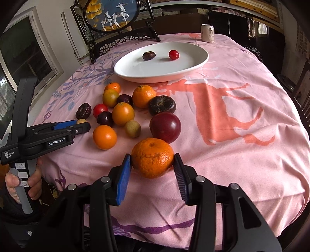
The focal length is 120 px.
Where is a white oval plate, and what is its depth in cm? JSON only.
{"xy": [135, 69], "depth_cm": 30.1}
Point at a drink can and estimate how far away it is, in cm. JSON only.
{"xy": [207, 32], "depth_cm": 36.4}
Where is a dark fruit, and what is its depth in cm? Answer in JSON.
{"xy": [148, 55], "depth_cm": 31.3}
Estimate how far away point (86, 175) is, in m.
0.133
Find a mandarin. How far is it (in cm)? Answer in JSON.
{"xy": [152, 157], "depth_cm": 10.5}
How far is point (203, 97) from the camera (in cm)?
19.3
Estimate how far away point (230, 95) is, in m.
0.181
